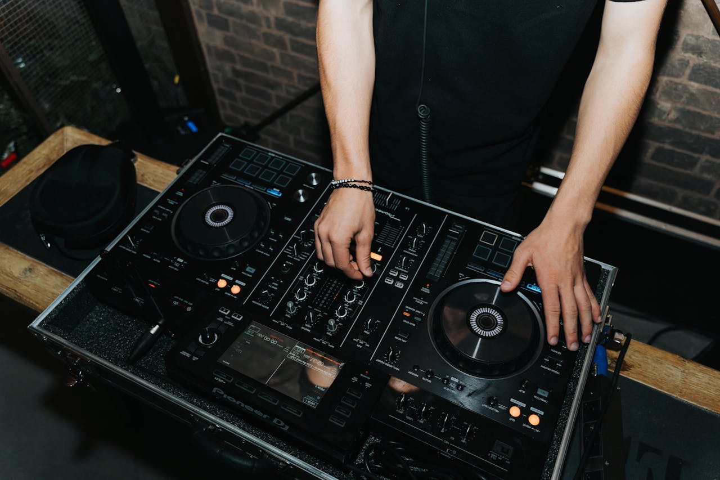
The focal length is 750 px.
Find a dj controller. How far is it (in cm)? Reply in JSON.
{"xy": [344, 326], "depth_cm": 103.9}
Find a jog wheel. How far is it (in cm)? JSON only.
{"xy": [485, 329], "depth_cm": 100.7}
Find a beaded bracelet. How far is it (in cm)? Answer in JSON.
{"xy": [351, 187], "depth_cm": 112.6}
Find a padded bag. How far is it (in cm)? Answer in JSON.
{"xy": [84, 199], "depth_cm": 123.6}
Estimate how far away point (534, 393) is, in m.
0.970
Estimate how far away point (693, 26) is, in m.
1.547
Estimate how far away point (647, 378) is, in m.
1.172
